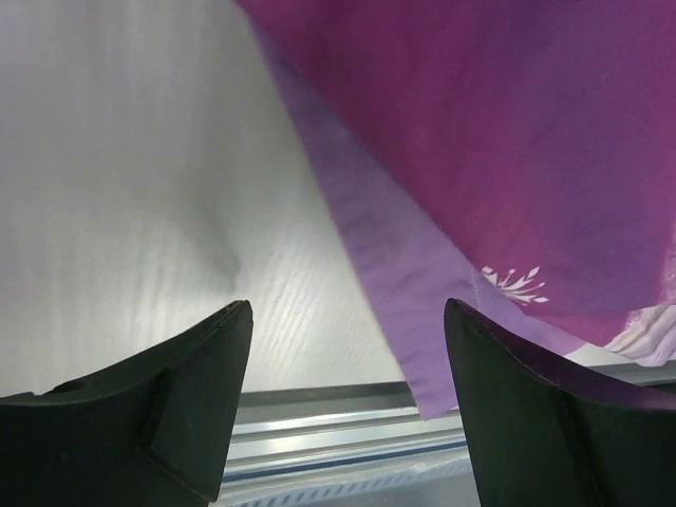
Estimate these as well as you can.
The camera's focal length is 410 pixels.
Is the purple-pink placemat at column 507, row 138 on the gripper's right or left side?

right

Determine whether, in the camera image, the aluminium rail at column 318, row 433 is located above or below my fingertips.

below

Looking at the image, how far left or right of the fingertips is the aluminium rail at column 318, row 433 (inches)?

left by 0.6

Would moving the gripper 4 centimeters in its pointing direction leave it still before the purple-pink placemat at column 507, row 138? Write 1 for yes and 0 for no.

0

